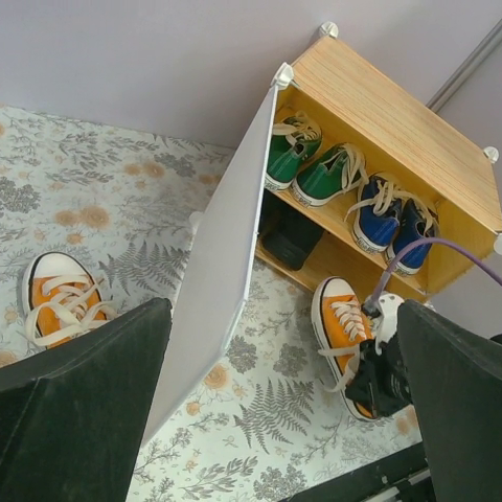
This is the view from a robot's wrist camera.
To swap the orange shoe seen at <61, 290> and the blue shoe seen at <379, 206>, which way should someone at the camera slide the blue shoe seen at <379, 206>, right or left?
Answer:
left
To move the orange shoe seen at <61, 290> toward the middle of the image, do I slide it right or left?
Answer:
right
To slide the blue shoe seen at <379, 206> away from the centre of the photo, which side of it should I push, left or right?
Answer:
left
